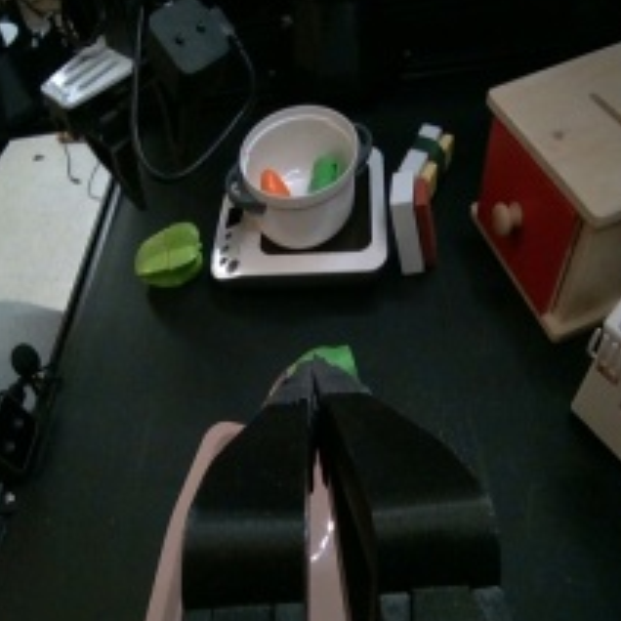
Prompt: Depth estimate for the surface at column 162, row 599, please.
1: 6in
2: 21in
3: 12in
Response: 3

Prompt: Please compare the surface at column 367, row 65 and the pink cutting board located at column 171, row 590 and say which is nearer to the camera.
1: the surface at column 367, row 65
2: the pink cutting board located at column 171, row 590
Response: 2

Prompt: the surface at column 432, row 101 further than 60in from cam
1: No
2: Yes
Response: 1

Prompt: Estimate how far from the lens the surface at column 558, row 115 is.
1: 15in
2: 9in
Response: 1

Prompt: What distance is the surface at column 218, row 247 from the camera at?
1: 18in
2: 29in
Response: 1

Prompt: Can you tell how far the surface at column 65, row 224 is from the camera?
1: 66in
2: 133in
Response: 1

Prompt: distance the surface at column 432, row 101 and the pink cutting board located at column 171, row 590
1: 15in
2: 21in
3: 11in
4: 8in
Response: 2

